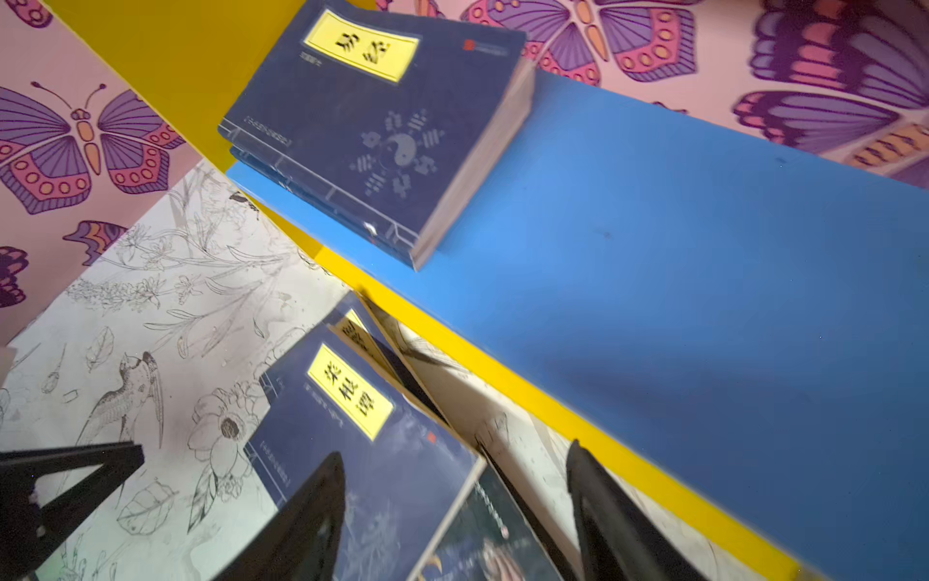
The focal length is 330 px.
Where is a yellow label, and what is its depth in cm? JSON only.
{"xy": [375, 51], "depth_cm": 20.8}
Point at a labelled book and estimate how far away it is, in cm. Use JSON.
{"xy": [343, 408], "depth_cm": 28.4}
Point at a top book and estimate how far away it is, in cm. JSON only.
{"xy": [379, 112], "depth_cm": 19.8}
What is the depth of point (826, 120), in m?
0.325
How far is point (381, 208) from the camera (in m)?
0.185
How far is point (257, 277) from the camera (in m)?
0.393
